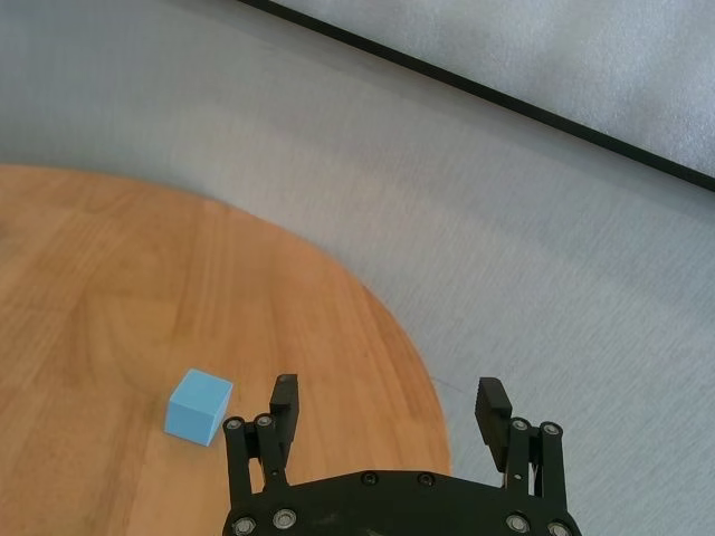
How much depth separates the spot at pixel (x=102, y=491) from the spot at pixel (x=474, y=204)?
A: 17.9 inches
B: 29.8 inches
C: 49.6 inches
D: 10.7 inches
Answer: D: 10.7 inches
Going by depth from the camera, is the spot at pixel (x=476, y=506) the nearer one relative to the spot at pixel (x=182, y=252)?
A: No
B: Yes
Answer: B: Yes
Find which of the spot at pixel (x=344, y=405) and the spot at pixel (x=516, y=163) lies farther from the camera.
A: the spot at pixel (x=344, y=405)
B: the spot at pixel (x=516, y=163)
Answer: B: the spot at pixel (x=516, y=163)
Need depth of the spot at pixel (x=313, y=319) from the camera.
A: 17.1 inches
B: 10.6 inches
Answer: A: 17.1 inches
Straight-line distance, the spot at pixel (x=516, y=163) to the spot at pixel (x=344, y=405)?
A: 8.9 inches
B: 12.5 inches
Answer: B: 12.5 inches
